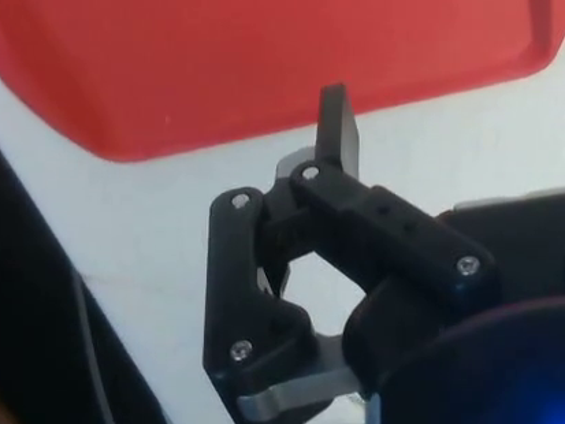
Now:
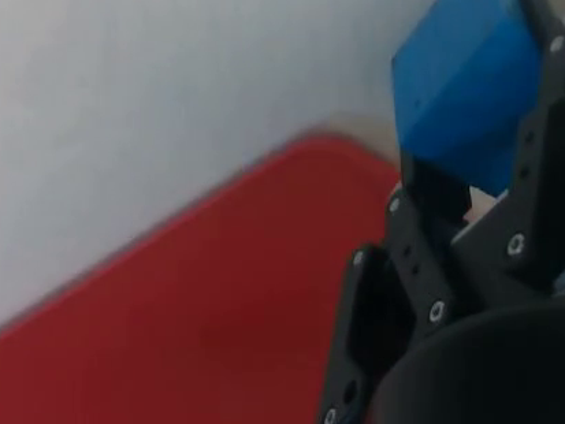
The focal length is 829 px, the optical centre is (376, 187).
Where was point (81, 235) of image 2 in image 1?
out of view
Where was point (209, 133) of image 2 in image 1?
out of view
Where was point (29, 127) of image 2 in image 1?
out of view
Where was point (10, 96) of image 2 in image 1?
out of view
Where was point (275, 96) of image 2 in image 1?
out of view
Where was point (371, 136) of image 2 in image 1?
out of view
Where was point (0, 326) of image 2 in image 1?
out of view
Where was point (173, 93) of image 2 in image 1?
out of view
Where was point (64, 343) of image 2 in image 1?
out of view
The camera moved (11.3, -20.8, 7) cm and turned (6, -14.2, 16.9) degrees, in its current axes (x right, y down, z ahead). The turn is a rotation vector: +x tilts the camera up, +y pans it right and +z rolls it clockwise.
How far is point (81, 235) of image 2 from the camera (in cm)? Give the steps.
Match in image 1: out of view, so can't triangulate
Depth by eye ≈ 40.0 cm
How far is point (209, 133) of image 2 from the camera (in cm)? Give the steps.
Match in image 1: out of view, so can't triangulate
Depth by eye ≈ 36.7 cm
